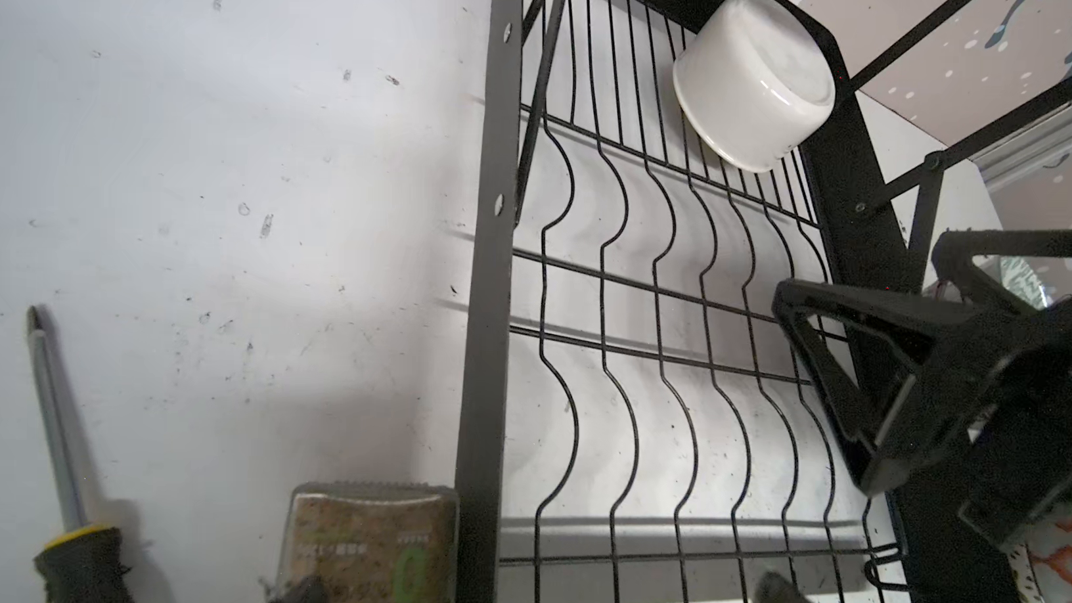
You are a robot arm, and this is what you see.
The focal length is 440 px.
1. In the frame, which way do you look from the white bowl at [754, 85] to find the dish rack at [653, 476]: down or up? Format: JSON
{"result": "down"}
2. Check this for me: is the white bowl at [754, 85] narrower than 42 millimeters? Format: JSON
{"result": false}
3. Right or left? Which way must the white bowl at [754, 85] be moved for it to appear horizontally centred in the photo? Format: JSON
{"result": "left"}
